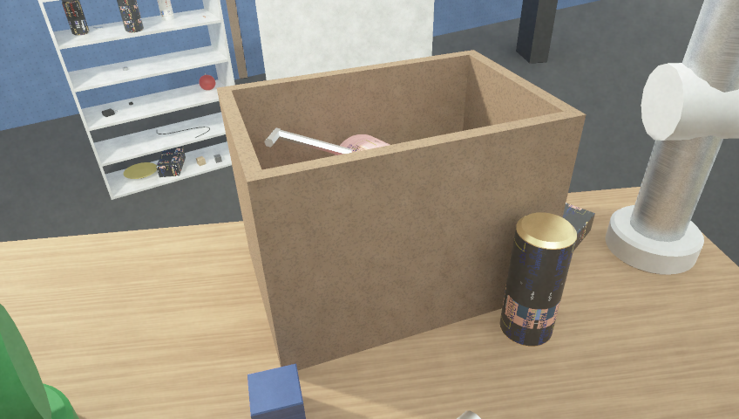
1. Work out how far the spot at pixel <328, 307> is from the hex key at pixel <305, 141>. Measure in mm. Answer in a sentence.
In the real scene, the spot at pixel <328, 307> and the hex key at pixel <305, 141> are separated by 174 mm, point to point.
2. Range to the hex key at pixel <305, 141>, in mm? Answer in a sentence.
In this image, the depth of the hex key at pixel <305, 141> is roughly 537 mm.
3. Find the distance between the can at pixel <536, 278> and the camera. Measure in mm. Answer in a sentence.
The z-distance from the camera to the can at pixel <536, 278> is 469 mm.
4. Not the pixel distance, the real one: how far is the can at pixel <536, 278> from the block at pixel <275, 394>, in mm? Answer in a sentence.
The segment joining the can at pixel <536, 278> and the block at pixel <275, 394> has a length of 250 mm.
